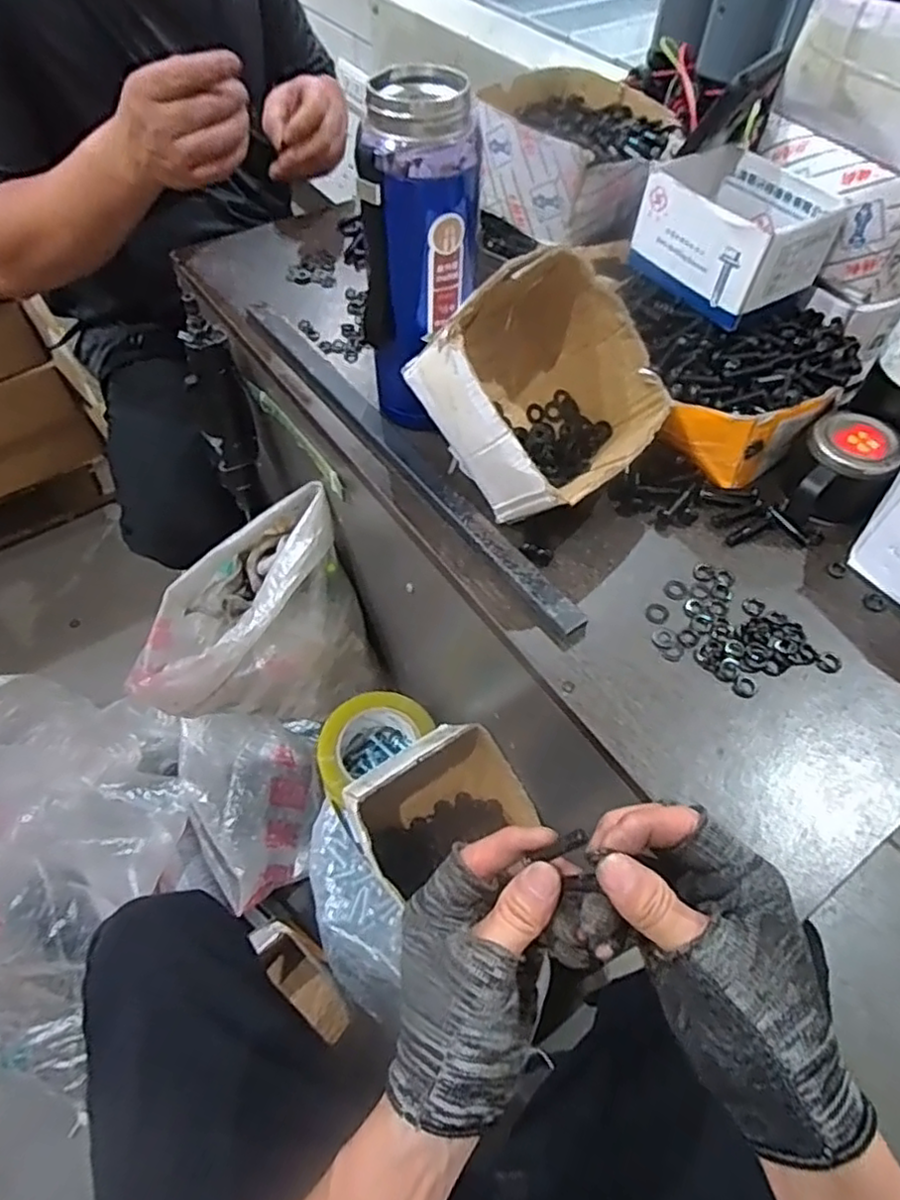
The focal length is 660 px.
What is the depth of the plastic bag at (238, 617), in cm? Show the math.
Opposite edges: (126, 682), (382, 682)
Real span ≈ 27.2 cm
Span in the image = 382 − 126 = 256 px
Distance from the camera = focal length × real span / span in the image = 660 × 27.2 / 256 = 70.1 cm
